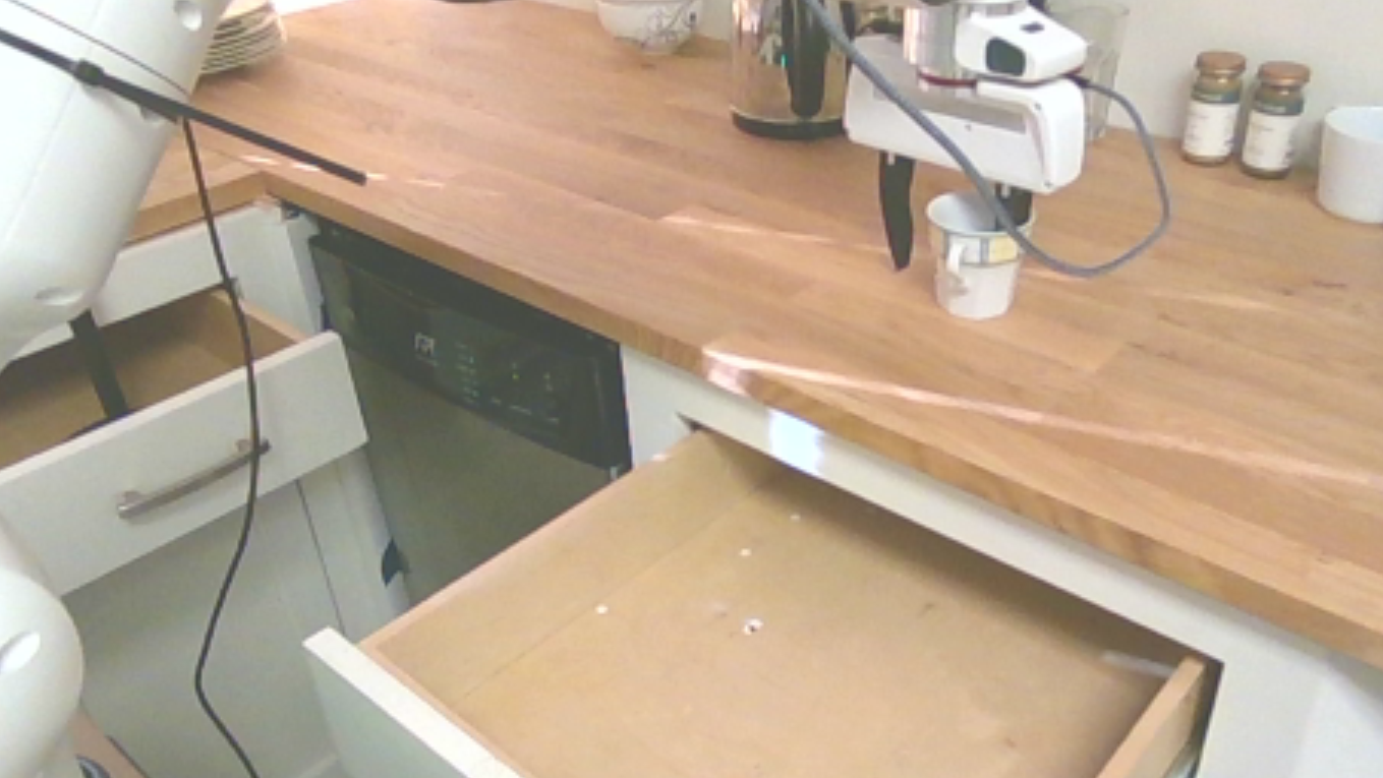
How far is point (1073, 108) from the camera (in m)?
0.819
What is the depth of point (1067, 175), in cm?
83.3
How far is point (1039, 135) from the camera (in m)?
0.820
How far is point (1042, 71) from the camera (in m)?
0.795
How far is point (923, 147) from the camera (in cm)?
89.9
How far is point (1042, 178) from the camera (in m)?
0.833
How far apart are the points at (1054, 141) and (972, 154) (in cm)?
7.3
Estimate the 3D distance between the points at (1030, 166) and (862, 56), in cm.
16.7
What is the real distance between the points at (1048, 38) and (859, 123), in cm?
17.6
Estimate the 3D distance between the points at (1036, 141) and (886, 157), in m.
0.147
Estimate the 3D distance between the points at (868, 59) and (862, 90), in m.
0.025
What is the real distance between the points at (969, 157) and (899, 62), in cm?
9.0
